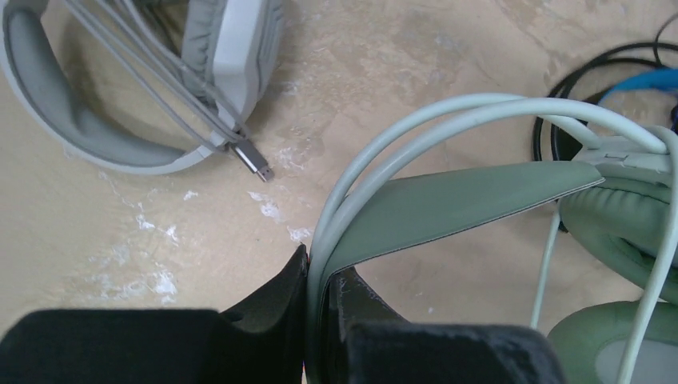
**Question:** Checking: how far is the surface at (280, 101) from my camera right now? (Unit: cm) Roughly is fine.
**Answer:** 32 centimeters

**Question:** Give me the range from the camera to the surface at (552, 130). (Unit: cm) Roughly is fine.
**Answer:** 34 centimeters

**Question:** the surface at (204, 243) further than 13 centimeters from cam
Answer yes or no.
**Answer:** yes

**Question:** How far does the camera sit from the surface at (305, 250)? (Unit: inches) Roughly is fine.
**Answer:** 5 inches

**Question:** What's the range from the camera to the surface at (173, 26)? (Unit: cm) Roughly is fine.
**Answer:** 30 centimeters

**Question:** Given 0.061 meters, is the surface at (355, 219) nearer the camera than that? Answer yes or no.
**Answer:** no

